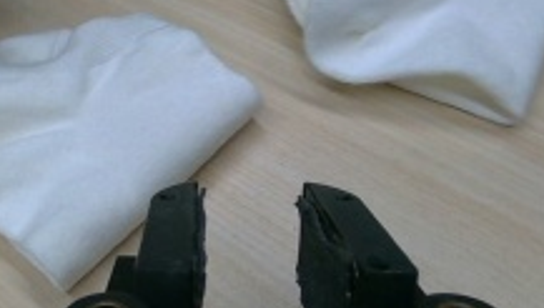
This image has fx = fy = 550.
* **distance camera to the spot at column 151, row 286:** 0.069m
* **farthest of the spot at column 179, row 279 and the spot at column 83, row 204:** the spot at column 83, row 204
* **farther object (the spot at column 402, row 269 | the spot at column 246, row 189):** the spot at column 246, row 189
* **the spot at column 83, row 204 to the spot at column 282, row 23 straight line:** 0.100m
